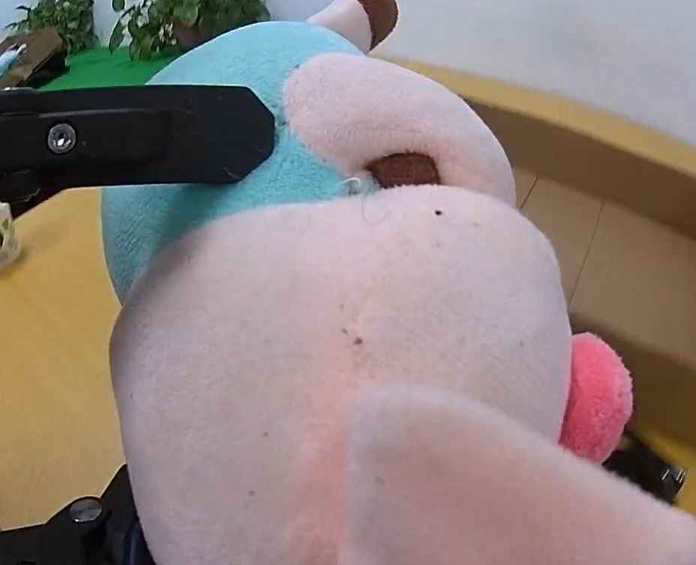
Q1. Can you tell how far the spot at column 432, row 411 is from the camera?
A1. Looks like 6.2 cm.

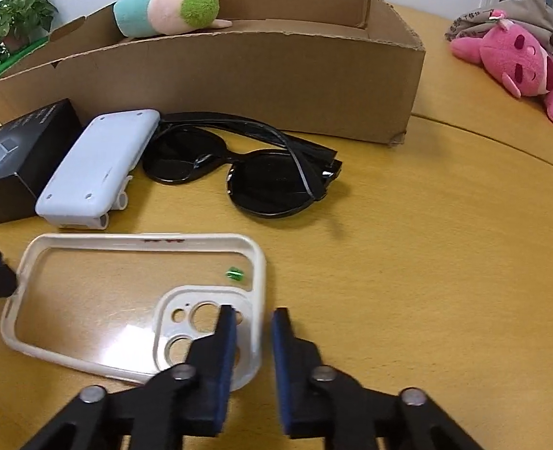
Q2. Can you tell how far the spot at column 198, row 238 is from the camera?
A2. Looks like 14.8 cm.

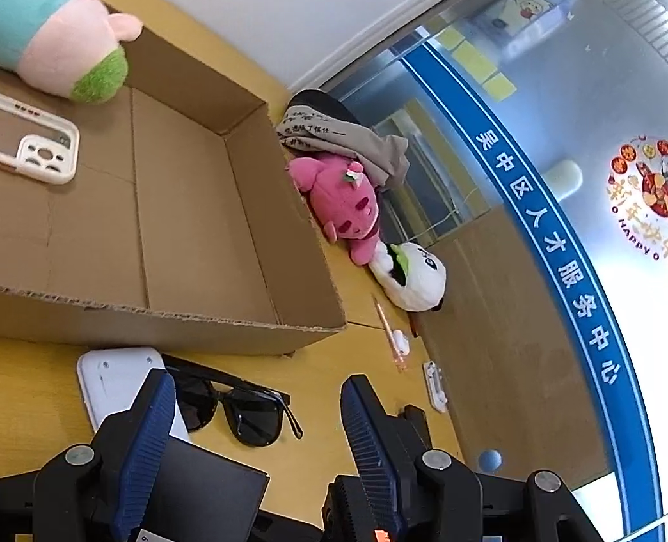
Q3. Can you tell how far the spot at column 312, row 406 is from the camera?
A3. Looks like 41.6 cm.

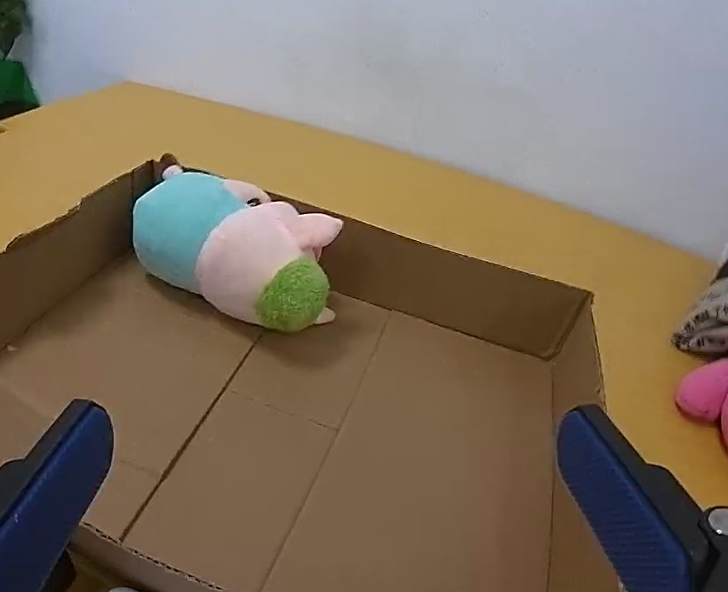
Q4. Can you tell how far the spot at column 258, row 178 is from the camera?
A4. Looks like 72.5 cm.

